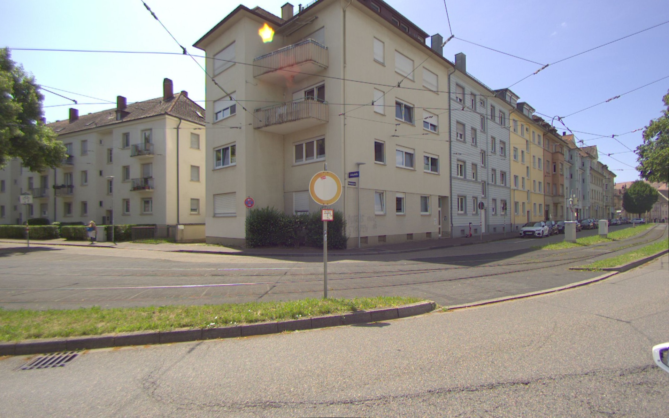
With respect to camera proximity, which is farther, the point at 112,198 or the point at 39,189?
the point at 39,189

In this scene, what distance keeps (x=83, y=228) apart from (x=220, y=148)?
14355mm

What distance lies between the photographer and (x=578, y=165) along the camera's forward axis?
229 feet

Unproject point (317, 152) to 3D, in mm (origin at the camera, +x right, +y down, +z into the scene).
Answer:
(-1365, -4050, 24424)

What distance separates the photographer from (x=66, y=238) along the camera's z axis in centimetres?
2492

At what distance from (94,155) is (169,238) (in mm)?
16072

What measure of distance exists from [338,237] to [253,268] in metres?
7.85

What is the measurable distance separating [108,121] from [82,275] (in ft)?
90.9

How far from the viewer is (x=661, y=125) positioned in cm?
3967

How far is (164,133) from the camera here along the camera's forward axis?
29.0 meters

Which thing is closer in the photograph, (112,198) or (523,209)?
(112,198)

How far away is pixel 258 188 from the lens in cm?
2081

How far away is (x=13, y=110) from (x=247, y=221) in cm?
1462

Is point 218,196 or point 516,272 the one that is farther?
point 218,196

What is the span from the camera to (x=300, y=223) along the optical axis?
1925cm

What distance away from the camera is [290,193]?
70.9 ft

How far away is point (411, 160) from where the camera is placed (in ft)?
79.1

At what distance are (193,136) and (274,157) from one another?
46.6 feet

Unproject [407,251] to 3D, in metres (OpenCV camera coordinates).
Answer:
(3.39, 1.86, 16.53)

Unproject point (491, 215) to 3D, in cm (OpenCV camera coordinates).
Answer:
(1559, 35, 3465)

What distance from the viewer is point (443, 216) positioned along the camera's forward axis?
91.0 ft

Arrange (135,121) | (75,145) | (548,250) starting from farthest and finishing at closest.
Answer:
(75,145)
(135,121)
(548,250)

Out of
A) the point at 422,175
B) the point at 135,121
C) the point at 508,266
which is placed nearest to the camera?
the point at 508,266
